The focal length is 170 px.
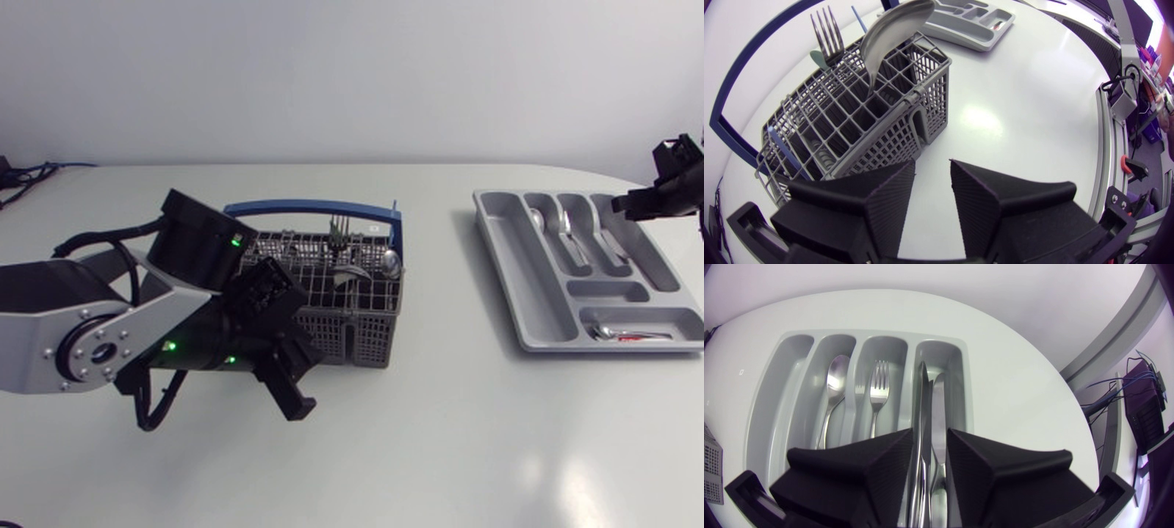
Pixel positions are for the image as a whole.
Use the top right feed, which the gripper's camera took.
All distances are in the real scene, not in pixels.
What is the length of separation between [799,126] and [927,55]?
0.149 m

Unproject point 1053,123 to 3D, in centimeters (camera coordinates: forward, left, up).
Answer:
(24.0, -21.8, -0.7)

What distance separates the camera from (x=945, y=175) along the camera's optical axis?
0.700 ft

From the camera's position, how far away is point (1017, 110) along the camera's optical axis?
0.855 ft

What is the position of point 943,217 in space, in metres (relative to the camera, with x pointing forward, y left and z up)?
(0.183, -0.014, -0.123)

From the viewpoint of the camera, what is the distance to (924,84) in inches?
5.55

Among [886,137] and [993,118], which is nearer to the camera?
[886,137]

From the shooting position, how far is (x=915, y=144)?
198 mm

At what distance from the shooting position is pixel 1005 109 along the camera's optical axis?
0.263m

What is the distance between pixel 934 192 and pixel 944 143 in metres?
0.073

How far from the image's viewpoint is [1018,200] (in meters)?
0.036

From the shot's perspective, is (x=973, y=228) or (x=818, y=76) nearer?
(x=973, y=228)

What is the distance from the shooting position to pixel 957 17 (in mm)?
376

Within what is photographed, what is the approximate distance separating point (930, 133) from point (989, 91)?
0.478 feet

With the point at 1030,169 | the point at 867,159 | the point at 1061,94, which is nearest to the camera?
the point at 867,159

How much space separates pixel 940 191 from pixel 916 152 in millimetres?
61

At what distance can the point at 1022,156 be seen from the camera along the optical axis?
21.6cm
